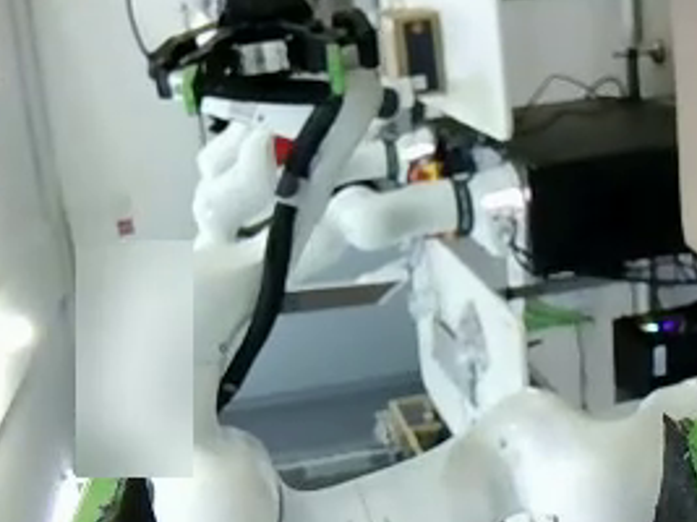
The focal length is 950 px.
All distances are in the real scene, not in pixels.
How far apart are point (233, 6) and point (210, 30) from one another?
24 millimetres

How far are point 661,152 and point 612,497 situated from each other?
50.97 inches

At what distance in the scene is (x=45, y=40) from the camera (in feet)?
17.012

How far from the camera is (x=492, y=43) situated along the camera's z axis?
1.778m

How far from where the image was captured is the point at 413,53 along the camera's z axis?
218.6 centimetres

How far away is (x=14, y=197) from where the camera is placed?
450.7 cm

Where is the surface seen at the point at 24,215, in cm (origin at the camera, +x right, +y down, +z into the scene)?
(-163.5, -22.6, 462.2)

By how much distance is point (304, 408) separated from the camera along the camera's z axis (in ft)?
18.521

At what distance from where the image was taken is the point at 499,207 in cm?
196.2

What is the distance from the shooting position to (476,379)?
226.5 centimetres

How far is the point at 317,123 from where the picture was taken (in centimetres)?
67.1

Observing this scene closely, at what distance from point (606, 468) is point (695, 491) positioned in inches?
28.29

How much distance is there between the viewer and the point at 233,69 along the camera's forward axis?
67.0 cm

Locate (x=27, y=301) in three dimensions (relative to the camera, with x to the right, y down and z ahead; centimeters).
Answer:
(-156.9, 20.2, 447.8)

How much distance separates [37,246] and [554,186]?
3514mm

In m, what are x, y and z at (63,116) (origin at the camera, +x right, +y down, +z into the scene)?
(-1.653, -0.834, 5.320)
